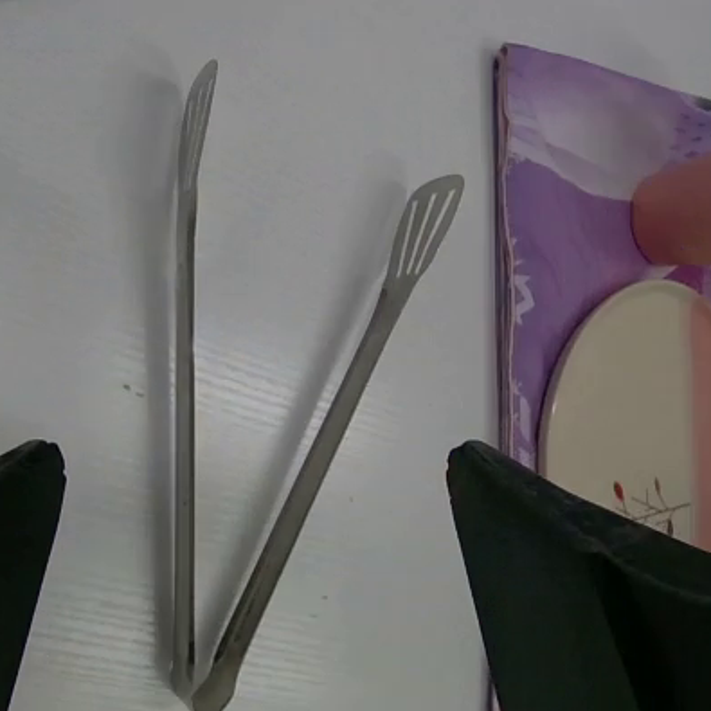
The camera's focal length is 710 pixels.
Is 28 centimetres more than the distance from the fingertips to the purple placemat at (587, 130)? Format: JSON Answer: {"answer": false}
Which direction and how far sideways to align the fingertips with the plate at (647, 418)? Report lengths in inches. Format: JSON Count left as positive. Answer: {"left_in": -9.3}
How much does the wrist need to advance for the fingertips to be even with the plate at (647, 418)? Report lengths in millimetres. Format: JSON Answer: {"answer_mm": 174}
